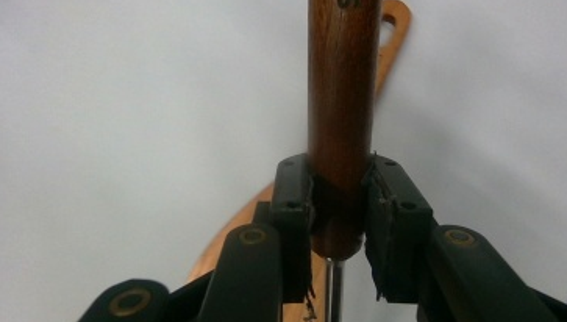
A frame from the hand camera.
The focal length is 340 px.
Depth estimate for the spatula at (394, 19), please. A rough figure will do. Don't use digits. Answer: nineteen centimetres
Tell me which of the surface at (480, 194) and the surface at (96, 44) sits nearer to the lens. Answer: the surface at (480, 194)
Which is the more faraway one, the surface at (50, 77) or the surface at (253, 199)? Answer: the surface at (50, 77)
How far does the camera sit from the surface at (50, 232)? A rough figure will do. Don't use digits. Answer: twenty-one centimetres
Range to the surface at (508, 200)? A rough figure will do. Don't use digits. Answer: seventeen centimetres
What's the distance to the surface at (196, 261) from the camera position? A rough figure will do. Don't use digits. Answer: nineteen centimetres
